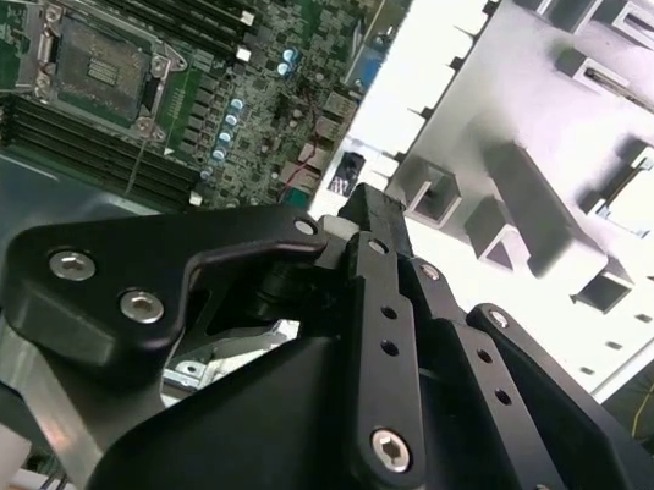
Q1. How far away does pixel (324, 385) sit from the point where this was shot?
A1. Roughly 8.0 centimetres.

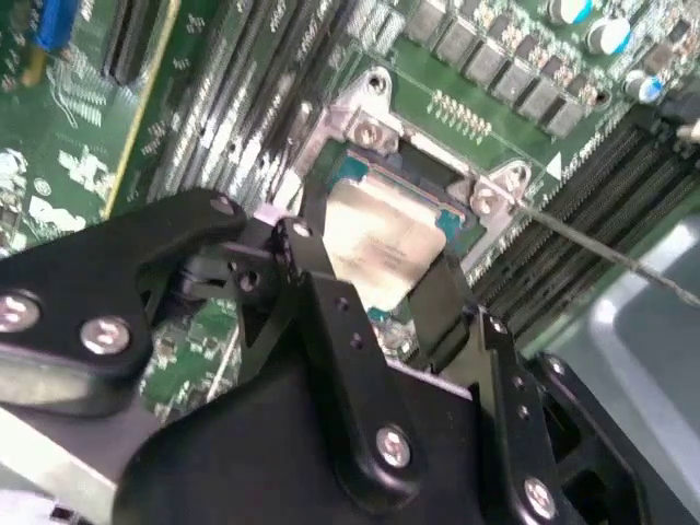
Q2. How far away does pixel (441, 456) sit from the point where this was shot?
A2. Roughly 7.3 centimetres.

